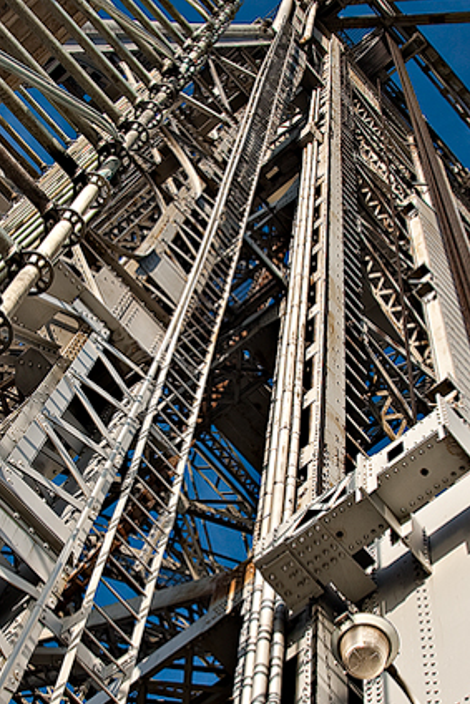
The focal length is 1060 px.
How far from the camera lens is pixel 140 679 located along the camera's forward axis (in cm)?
1226

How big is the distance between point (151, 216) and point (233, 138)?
329 centimetres

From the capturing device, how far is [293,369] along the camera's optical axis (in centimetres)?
1324

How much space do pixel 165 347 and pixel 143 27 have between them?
18.3 feet

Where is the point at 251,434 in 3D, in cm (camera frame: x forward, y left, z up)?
(1874, -29, -146)

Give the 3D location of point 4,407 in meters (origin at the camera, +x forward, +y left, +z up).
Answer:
(13.03, 2.87, -0.69)

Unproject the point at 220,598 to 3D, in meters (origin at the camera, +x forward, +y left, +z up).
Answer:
(12.42, 0.18, -2.94)

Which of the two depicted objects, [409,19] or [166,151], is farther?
[409,19]

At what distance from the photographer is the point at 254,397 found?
59.9 ft

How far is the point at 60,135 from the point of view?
12020 millimetres

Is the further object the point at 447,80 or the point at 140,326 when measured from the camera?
the point at 447,80

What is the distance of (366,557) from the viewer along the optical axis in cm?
958

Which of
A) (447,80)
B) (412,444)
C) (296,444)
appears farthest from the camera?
(447,80)

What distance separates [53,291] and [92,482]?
9.25 feet

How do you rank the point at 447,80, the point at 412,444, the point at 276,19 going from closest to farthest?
the point at 412,444
the point at 276,19
the point at 447,80

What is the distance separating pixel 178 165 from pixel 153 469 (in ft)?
28.5

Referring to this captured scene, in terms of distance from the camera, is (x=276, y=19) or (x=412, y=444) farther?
(x=276, y=19)

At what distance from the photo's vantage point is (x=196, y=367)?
47.0ft

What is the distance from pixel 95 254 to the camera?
13.6 meters

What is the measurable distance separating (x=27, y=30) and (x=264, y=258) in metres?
6.00

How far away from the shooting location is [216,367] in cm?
1729

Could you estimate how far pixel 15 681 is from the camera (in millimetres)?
7416

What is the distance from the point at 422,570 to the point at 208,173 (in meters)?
12.2
